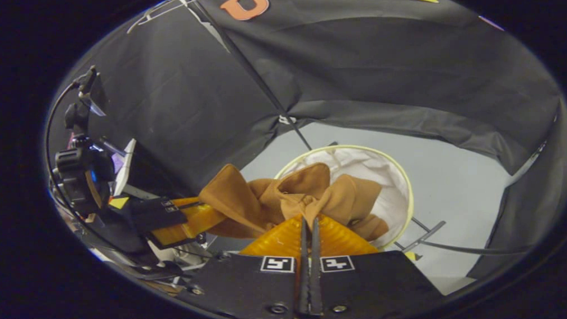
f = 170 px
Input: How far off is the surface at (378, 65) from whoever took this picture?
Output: About 20.8 inches
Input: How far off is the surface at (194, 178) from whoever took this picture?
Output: About 47.3 inches
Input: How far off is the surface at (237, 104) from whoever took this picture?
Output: About 36.3 inches
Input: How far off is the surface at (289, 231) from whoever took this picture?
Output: About 4.5 inches
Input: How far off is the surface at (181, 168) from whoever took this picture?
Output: About 43.7 inches
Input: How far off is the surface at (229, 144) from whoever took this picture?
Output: About 50.1 inches
